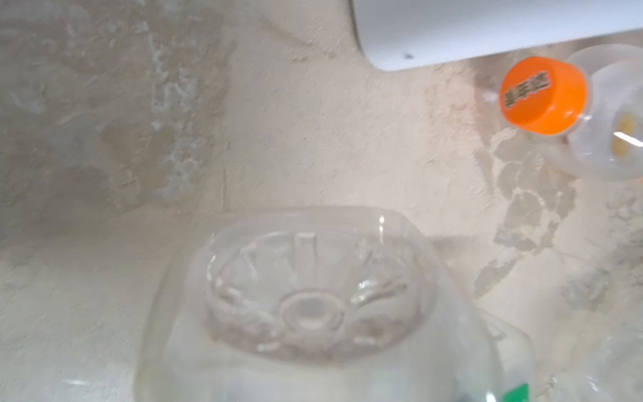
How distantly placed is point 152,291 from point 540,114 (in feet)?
0.544

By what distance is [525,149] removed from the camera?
8.66 inches

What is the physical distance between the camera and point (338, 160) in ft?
0.551

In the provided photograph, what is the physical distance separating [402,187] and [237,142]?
0.079 meters

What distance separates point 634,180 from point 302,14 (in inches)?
7.08

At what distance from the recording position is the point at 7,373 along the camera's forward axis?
0.416 feet

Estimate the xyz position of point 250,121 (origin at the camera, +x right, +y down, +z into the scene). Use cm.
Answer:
(-2.7, -2.9, 14.9)

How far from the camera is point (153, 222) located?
139mm

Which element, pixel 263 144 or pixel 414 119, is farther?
pixel 414 119

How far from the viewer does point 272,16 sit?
0.482 feet

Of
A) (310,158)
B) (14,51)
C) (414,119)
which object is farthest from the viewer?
(414,119)

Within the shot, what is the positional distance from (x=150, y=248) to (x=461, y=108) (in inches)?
5.95

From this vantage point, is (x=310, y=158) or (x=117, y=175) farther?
(x=310, y=158)

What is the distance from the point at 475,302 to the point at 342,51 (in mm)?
138

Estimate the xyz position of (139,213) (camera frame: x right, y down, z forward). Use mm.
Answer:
(-62, 3, 136)

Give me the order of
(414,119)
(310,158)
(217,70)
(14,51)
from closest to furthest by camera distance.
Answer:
(14,51)
(217,70)
(310,158)
(414,119)

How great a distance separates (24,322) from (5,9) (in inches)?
3.50

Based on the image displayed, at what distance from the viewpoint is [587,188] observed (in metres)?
0.249

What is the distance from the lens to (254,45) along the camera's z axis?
14.6 centimetres

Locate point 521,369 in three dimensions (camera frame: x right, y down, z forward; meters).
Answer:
(0.081, 0.063, 0.174)

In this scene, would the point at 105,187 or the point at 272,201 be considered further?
the point at 272,201

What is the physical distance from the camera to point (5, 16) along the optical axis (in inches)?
4.40

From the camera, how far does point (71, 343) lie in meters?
0.133
